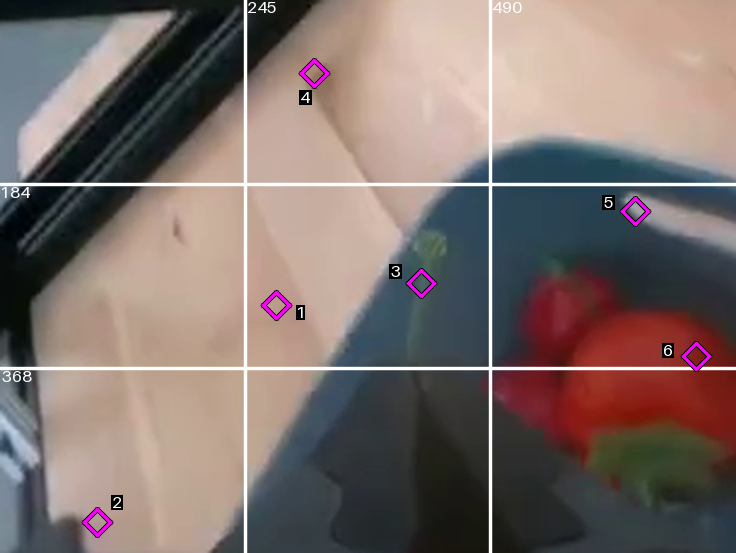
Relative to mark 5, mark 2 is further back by 136 mm.
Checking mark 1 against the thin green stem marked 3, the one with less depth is the thin green stem marked 3.
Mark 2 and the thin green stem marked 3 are 197 mm apart.
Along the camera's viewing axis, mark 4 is 354 mm out.
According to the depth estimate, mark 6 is 166 mm from the camera.
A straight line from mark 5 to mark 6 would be 34 mm long.
